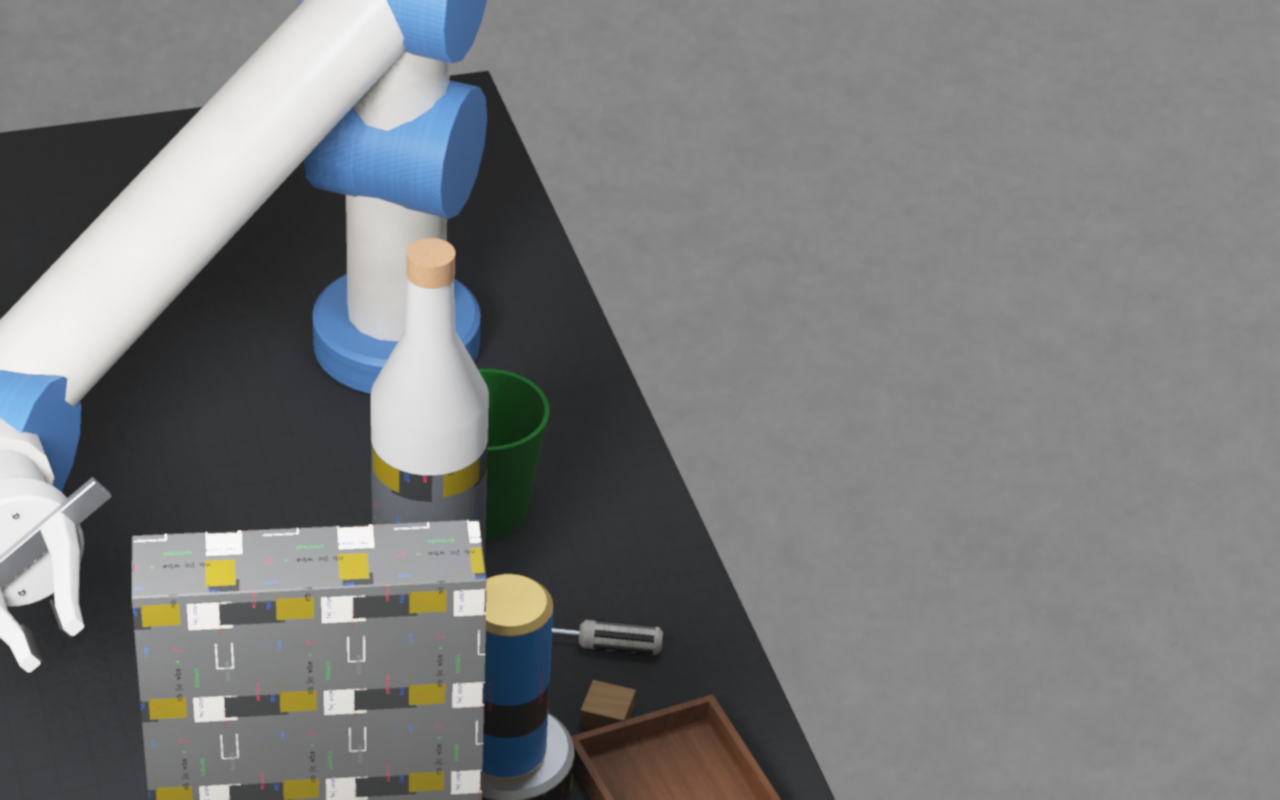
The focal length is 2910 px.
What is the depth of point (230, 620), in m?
1.608
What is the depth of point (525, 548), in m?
2.050
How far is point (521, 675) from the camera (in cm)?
177.2
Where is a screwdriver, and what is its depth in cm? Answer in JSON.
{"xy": [618, 637], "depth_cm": 196.1}
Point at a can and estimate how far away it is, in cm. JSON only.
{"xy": [516, 676], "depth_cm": 177.1}
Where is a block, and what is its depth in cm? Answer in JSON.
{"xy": [606, 705], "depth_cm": 191.5}
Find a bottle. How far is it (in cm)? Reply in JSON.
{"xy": [429, 408], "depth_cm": 185.0}
